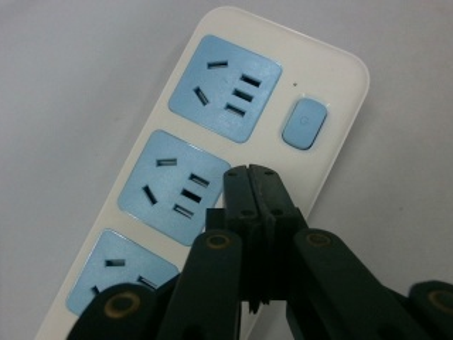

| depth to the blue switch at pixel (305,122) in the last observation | 112 millimeters |
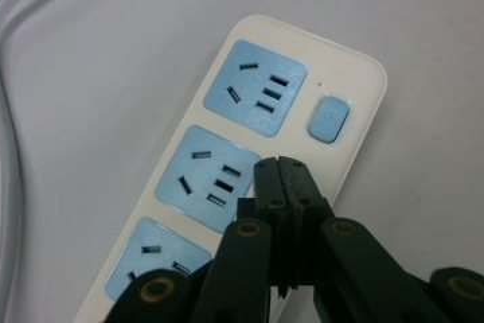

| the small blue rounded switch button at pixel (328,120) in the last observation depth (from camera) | 116 millimeters |
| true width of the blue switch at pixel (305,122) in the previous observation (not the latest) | 12 millimeters |
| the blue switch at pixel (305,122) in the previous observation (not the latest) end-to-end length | 19 millimeters |
